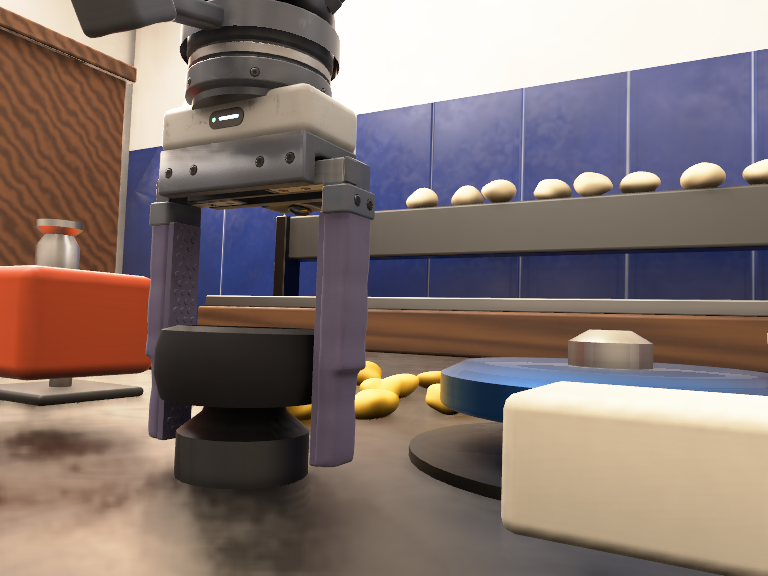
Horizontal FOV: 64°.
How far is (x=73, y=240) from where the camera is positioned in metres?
0.371

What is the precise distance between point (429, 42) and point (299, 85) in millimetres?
1818

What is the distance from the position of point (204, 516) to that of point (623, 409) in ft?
0.460

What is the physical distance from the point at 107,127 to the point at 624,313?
60.20 inches

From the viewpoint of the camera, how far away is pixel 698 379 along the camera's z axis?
0.238 meters

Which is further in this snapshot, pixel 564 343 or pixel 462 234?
pixel 462 234

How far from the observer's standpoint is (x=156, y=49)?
8.316ft

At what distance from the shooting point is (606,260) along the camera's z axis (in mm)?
1618

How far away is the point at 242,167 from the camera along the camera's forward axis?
0.831 ft

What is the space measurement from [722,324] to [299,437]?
1.050m

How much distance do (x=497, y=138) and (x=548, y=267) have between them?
40.7 cm

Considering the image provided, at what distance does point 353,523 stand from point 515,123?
1699 millimetres

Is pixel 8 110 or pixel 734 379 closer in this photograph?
pixel 734 379

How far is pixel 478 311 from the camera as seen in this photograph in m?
1.323

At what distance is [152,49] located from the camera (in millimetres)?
2547

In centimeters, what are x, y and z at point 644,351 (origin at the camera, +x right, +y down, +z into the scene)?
(12.3, 3.0, 29.3)

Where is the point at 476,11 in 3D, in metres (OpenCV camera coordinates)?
(0.276, -0.825, 1.847)

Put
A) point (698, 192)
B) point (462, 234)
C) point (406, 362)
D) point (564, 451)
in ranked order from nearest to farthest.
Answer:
point (564, 451) < point (406, 362) < point (698, 192) < point (462, 234)

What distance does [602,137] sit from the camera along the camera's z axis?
164.4cm

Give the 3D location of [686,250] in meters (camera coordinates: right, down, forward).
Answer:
(0.666, -0.083, 1.363)

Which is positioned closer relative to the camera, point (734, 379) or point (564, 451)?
point (564, 451)

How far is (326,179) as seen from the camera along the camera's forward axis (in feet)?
0.796

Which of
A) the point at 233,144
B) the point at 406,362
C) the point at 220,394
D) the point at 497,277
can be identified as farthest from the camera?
the point at 497,277
